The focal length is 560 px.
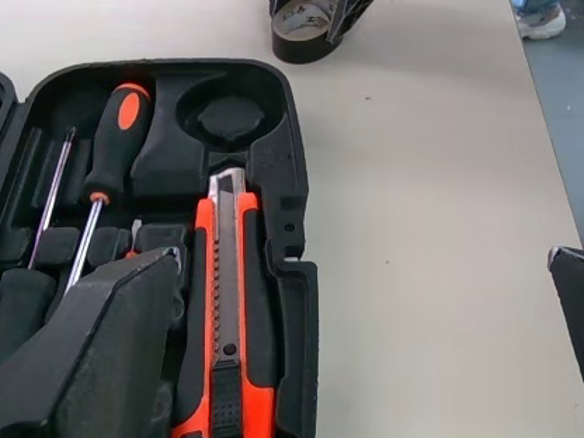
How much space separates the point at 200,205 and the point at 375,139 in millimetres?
113

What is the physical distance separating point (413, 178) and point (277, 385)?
14.2 cm

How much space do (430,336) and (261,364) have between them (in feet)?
0.255

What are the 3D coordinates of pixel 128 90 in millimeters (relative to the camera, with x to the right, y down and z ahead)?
(-88, -70, 308)

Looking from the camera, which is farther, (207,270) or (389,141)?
(389,141)

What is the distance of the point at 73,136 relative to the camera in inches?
11.56

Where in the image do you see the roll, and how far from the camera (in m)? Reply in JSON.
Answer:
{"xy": [306, 25], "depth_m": 0.367}

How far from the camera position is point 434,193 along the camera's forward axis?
11.43 inches

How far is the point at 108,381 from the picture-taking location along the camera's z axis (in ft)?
0.236

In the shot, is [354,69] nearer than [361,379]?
No

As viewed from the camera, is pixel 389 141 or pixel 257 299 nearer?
pixel 257 299

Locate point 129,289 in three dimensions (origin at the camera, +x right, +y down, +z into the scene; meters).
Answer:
(-0.024, 0.010, 0.082)

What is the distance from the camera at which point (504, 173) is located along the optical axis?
298mm

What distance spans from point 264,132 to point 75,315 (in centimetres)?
23.4

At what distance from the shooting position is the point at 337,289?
0.256 meters

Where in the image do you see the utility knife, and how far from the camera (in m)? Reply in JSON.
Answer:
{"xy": [223, 322], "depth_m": 0.222}

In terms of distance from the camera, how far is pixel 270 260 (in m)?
0.238

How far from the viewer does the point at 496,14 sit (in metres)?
0.400

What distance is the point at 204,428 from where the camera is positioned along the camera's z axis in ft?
0.645
